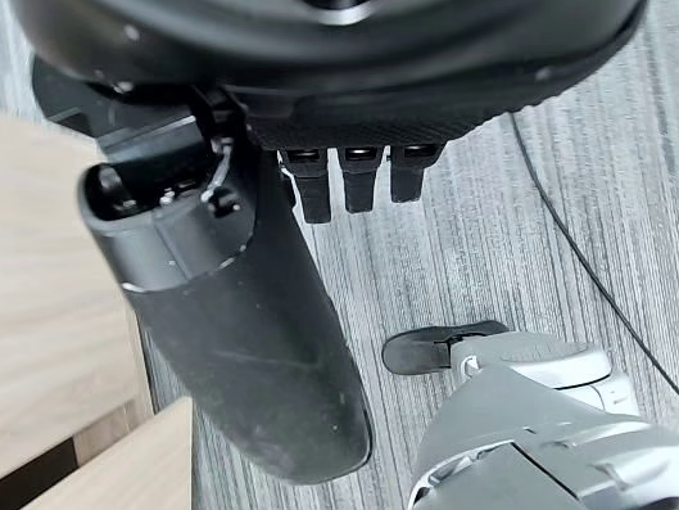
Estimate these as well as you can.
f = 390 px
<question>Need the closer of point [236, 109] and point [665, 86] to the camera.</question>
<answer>point [236, 109]</answer>
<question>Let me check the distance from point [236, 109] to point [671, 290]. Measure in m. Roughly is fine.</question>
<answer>approx. 0.68 m</answer>
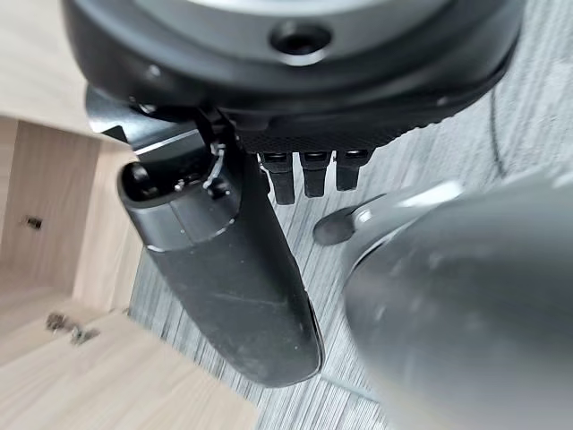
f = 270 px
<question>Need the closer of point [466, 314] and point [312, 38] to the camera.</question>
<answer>point [312, 38]</answer>
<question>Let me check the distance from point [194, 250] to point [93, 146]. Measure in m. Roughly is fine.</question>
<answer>approx. 0.57 m</answer>
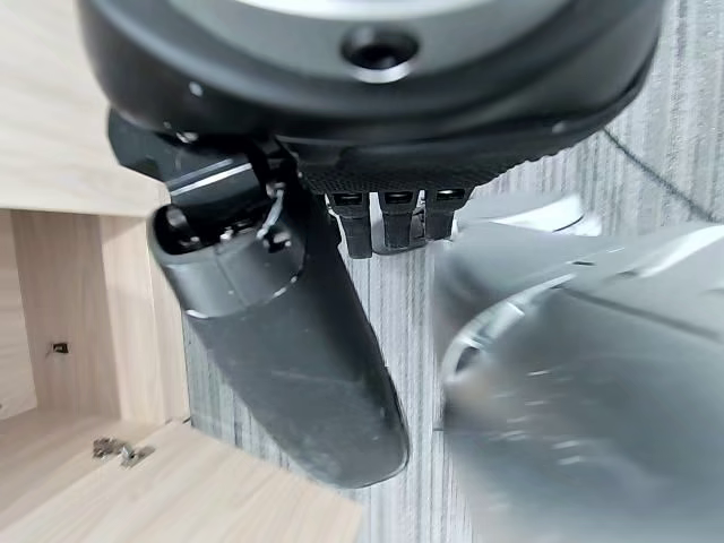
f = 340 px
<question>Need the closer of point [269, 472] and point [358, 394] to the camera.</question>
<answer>point [358, 394]</answer>
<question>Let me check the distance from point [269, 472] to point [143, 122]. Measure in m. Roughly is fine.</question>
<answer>approx. 0.61 m</answer>
